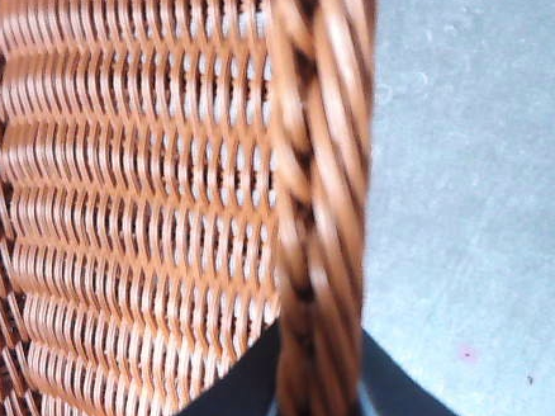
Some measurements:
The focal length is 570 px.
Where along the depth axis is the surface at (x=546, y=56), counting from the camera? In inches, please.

13.4 inches

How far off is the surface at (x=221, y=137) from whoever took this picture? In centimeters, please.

18.2 centimeters

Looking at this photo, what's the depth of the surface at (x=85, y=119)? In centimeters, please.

21.5 centimeters

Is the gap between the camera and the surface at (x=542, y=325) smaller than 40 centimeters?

yes

